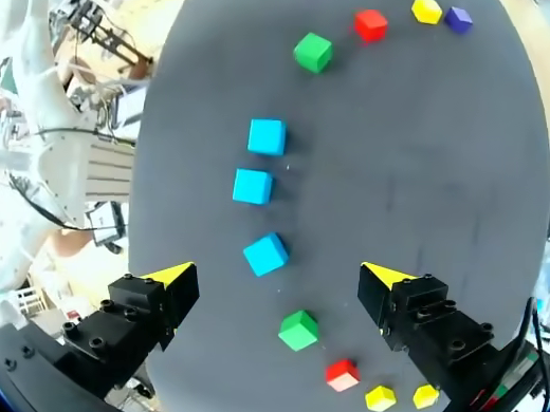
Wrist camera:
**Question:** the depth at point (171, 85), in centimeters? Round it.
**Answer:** about 25 cm

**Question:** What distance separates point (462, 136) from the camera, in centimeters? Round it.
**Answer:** about 18 cm

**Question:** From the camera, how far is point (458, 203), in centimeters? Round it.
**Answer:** about 19 cm

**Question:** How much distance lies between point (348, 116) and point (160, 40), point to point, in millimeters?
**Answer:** about 1643 mm

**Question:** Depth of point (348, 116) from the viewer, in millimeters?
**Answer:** about 212 mm

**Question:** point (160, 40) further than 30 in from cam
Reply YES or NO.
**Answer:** YES

